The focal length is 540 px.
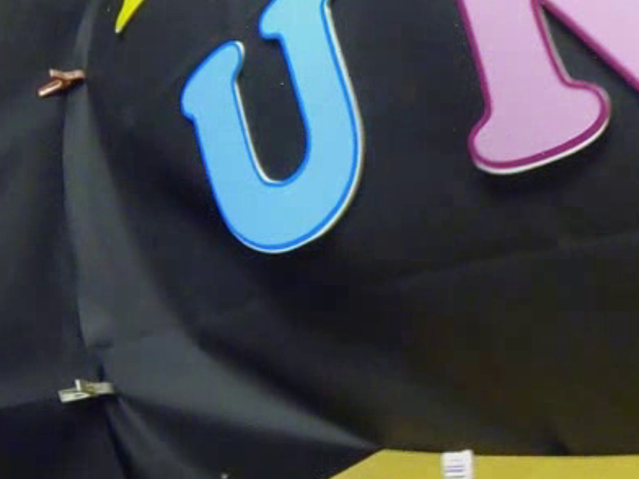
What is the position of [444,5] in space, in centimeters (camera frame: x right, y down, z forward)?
(8.6, -23.2, 41.5)

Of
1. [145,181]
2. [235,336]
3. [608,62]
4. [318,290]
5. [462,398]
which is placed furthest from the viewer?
[145,181]

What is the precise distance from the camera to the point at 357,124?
20.20 inches

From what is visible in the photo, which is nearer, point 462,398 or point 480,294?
point 480,294

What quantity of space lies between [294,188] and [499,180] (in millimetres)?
252

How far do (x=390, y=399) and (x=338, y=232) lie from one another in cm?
23.8

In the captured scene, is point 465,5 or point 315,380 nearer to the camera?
point 465,5

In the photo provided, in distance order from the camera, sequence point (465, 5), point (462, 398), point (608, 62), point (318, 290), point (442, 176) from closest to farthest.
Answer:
point (608, 62), point (465, 5), point (442, 176), point (462, 398), point (318, 290)

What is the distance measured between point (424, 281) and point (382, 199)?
10.0 cm

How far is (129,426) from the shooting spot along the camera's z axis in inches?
37.81

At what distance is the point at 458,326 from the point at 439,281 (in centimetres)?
5.6

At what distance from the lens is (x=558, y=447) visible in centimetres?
46.2

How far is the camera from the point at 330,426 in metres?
0.703

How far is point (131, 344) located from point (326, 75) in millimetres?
706

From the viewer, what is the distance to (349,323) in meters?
0.611

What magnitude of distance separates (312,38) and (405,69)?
13.5 centimetres

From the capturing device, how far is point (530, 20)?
1.175ft

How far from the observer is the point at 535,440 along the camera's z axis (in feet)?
1.574

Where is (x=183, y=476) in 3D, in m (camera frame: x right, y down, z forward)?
(-0.305, 0.470, 0.893)

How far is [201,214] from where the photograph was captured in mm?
763

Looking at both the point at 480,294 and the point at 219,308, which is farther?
the point at 219,308

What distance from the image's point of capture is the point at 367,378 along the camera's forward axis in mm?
625

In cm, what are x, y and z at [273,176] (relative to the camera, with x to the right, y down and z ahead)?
(-5.8, -8.2, 62.1)
